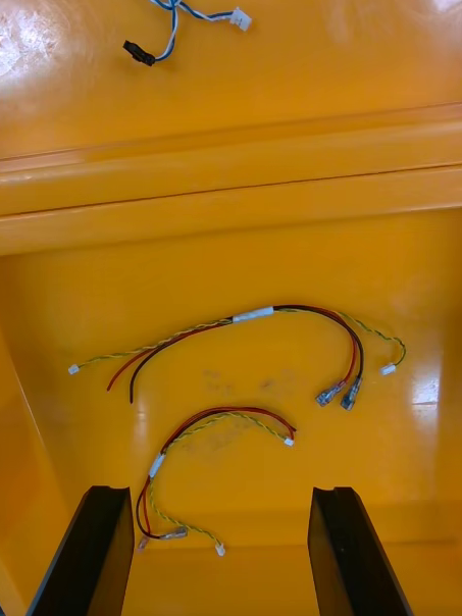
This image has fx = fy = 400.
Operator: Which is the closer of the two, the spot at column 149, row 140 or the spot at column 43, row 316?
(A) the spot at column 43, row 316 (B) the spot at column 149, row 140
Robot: (B)
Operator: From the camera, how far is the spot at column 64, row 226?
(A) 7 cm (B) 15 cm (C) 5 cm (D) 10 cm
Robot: (B)
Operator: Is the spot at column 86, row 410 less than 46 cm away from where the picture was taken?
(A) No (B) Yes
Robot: (B)
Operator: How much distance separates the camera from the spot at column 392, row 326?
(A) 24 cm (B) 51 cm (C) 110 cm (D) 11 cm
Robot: (A)
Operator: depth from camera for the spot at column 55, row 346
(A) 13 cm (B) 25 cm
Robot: (B)
